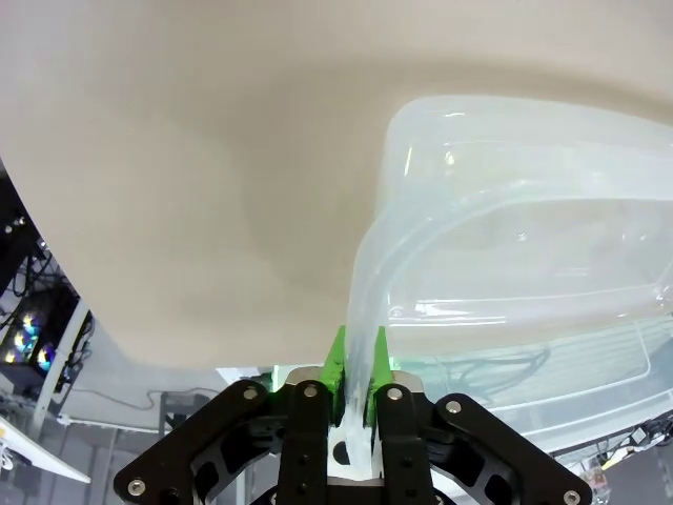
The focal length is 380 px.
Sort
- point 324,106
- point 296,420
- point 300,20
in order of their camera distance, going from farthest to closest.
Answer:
point 324,106 → point 300,20 → point 296,420

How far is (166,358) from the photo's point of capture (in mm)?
295

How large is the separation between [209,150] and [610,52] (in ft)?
0.676

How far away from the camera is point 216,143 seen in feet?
0.558

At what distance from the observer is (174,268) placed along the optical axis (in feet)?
0.739

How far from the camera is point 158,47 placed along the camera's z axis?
0.136 meters

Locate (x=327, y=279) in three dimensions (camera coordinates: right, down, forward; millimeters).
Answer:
(-5, 13, 233)

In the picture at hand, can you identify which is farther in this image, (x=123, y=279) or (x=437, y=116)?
(x=123, y=279)

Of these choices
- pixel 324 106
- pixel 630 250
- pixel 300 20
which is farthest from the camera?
pixel 630 250

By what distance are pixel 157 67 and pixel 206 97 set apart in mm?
28

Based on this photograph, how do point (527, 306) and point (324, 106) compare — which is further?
point (527, 306)

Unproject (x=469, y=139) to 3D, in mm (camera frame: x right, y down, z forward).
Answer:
(61, -55, 163)

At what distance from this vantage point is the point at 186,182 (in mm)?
184

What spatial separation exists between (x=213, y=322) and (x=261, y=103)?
0.163 m

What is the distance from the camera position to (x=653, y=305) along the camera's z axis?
256 mm

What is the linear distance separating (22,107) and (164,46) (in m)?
0.096

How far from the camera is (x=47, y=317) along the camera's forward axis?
1369 mm

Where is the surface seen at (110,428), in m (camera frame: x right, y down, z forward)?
(-1.946, 1.472, 2.656)

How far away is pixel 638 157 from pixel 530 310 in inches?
5.21

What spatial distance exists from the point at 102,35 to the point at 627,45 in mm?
251

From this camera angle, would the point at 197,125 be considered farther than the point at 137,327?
No

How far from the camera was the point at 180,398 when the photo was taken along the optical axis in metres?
2.164

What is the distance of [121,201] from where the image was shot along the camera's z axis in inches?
7.45
